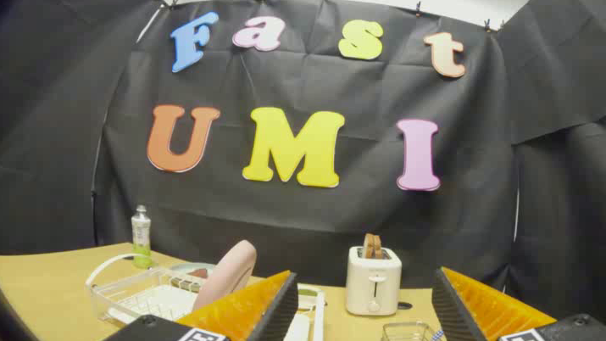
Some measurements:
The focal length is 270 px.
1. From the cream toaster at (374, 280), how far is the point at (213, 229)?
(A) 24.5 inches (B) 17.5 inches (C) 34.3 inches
A
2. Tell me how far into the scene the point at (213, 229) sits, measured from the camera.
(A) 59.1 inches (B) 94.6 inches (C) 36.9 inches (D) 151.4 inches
C
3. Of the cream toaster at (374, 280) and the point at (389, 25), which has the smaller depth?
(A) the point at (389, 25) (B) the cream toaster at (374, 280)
B
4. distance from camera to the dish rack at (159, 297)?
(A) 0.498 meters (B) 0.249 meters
A
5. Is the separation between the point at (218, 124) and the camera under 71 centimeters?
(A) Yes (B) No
B
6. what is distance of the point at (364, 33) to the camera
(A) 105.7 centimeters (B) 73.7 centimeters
A
